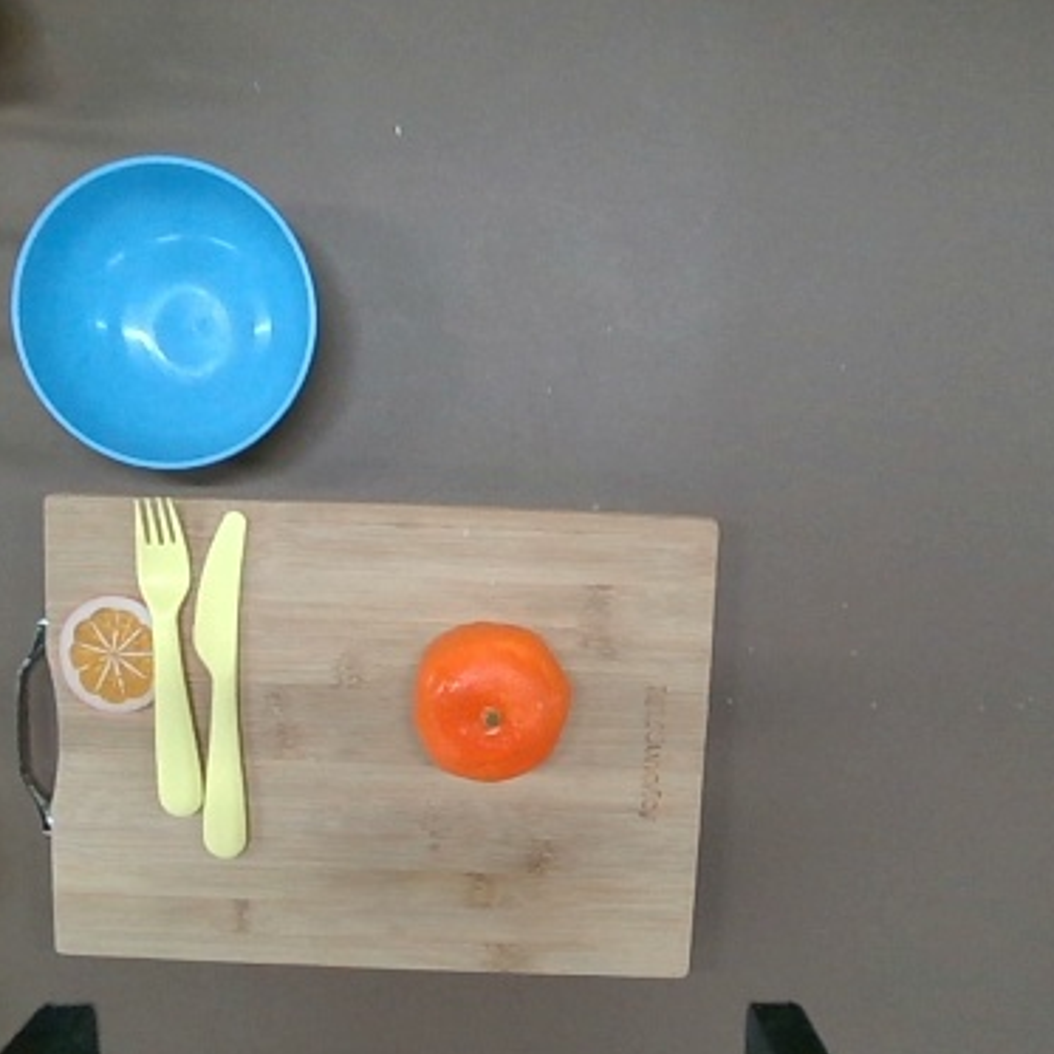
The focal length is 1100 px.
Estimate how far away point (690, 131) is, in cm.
52.5
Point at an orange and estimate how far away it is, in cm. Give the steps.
Position in the image: (495, 693)
Edge pixels: (493, 623), (493, 781)
Apparent size = 781 - 623 = 158 px
Actual size: about 7.3 cm
Depth = focal length * actual size / apparent size = 1100 * 7.3 / 158 = 50.8 cm
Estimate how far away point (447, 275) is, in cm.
53.4
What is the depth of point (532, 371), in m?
0.540
